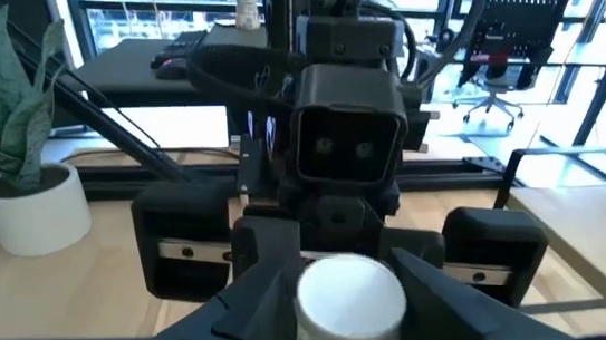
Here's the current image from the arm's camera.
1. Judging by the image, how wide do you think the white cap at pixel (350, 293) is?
26mm
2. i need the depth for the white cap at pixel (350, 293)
87mm
